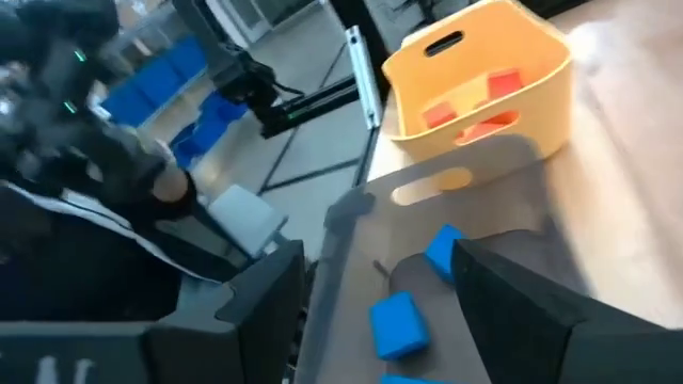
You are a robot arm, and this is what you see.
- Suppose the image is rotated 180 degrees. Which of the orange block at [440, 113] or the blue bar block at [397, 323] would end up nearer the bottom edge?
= the orange block
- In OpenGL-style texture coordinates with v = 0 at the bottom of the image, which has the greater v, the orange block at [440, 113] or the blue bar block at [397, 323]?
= the orange block
